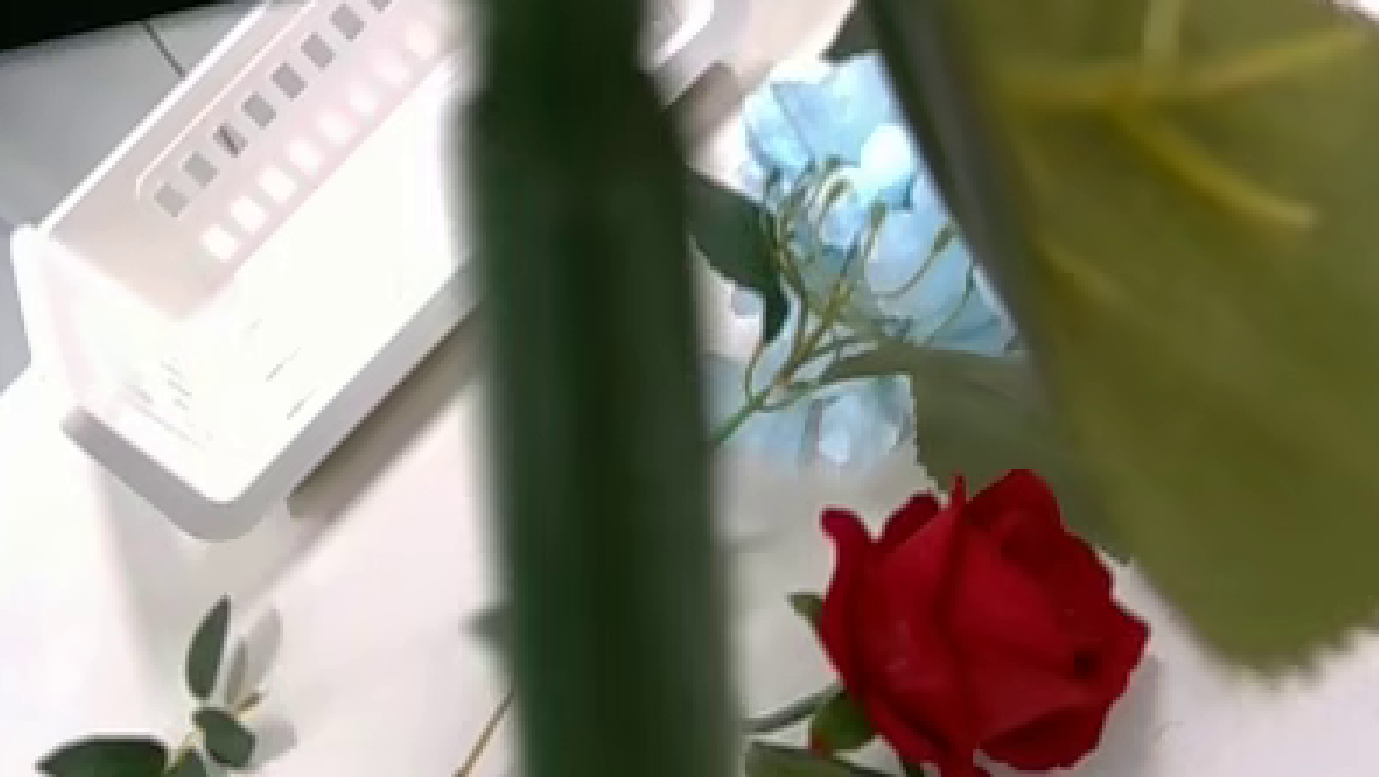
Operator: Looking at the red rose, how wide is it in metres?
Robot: My estimate is 0.075 metres.
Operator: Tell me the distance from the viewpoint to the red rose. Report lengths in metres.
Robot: I'd say 0.335 metres.
